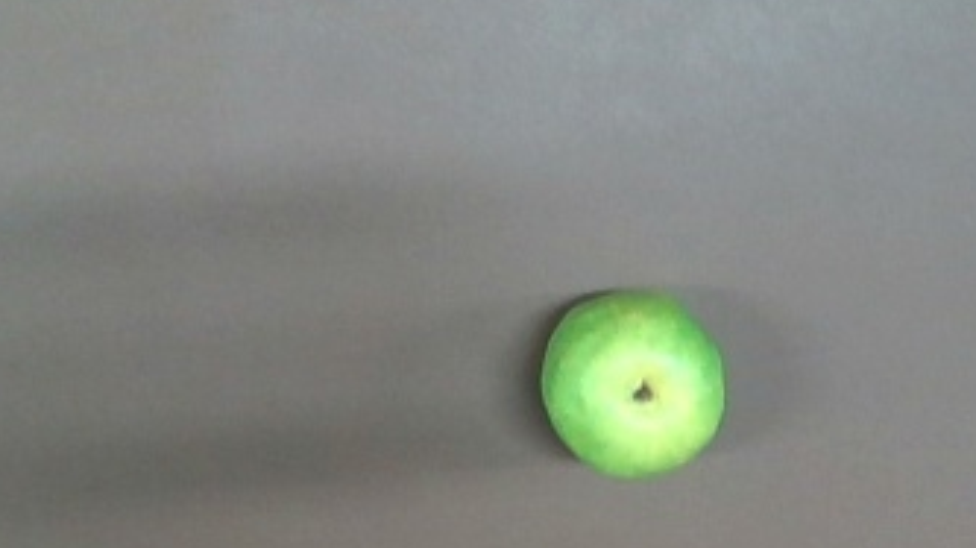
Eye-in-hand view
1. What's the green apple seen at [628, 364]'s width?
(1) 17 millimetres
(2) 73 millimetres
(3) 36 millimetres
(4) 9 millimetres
2
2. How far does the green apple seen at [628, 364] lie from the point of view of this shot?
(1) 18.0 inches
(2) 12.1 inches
1
